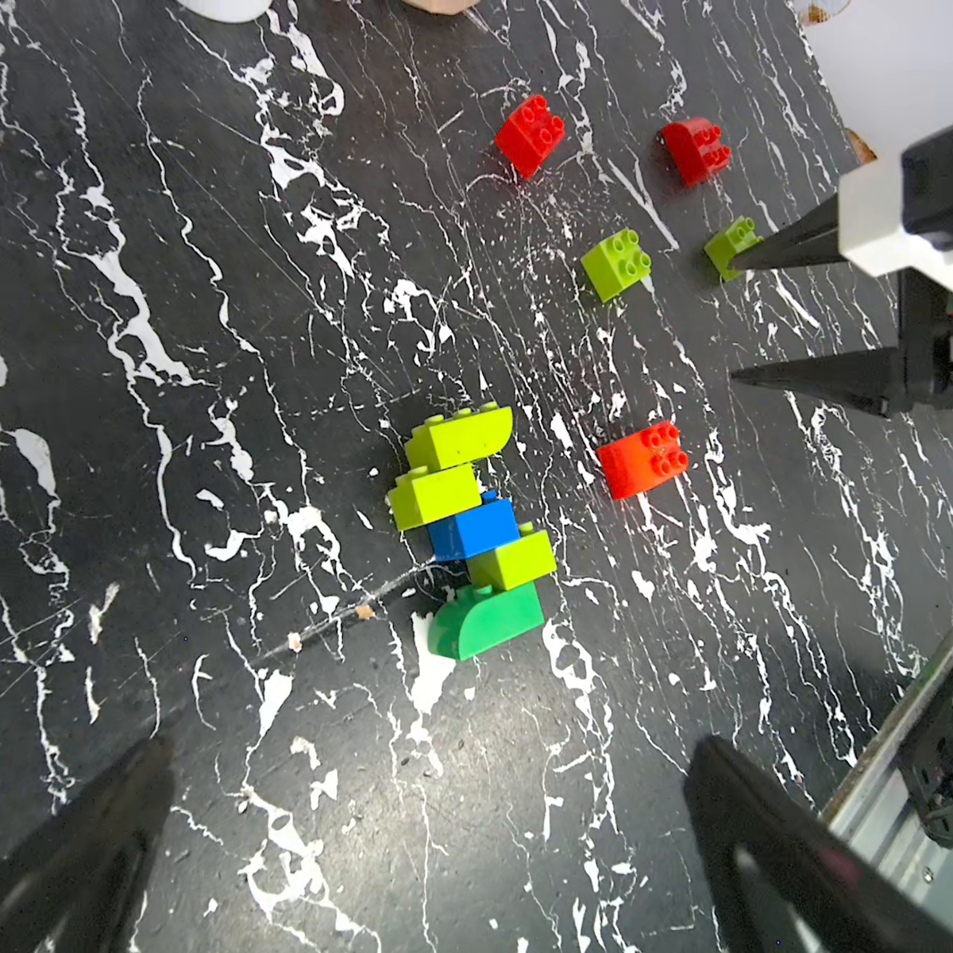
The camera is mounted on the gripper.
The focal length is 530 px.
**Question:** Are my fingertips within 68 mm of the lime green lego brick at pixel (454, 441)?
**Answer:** no

